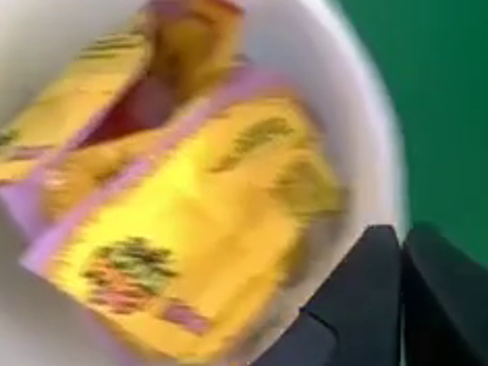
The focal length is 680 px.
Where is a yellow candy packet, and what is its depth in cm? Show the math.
Pixel: (171, 252)
Endpoints: (106, 319), (314, 127)
Apparent size = √((314 − 106)² + (319 − 127)²) = 283 px
True size ≈ 8.0 cm
Depth = focal length × true size / apparent size = 680 × 8.0 / 283 = 19.2 cm
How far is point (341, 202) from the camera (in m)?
0.204
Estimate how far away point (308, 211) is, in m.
0.205
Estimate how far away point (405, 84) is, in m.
0.279
